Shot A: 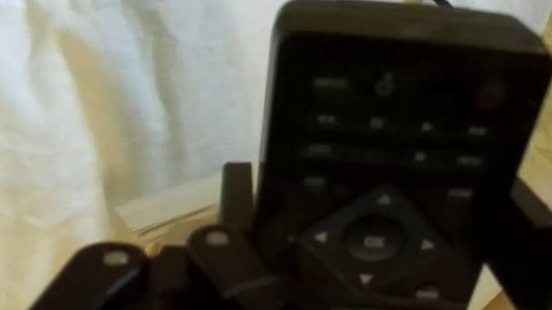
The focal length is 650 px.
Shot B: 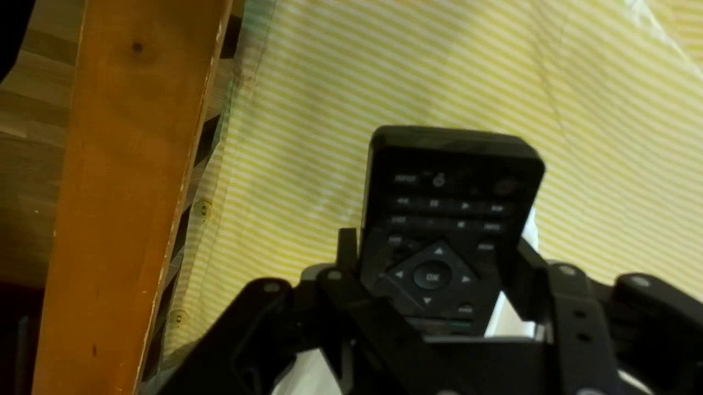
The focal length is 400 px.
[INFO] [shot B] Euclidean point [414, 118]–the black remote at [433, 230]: 20.0 cm
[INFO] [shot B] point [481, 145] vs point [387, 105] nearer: point [481, 145]
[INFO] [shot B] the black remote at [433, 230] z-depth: 13.8 cm
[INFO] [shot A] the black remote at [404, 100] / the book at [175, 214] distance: 14.5 cm
